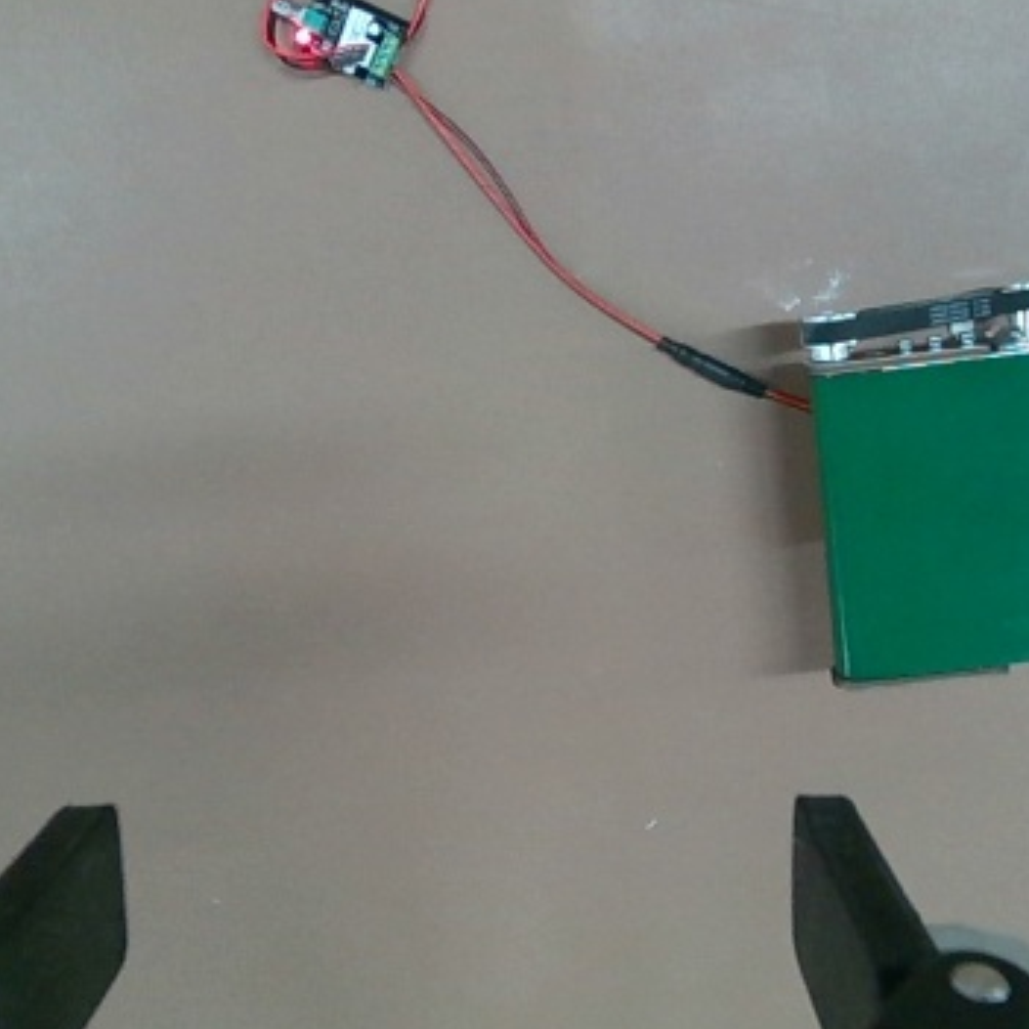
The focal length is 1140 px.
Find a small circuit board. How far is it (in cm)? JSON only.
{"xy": [341, 24], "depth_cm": 55.5}
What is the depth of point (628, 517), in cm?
60.2
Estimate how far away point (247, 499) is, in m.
0.60
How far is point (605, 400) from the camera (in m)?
0.59
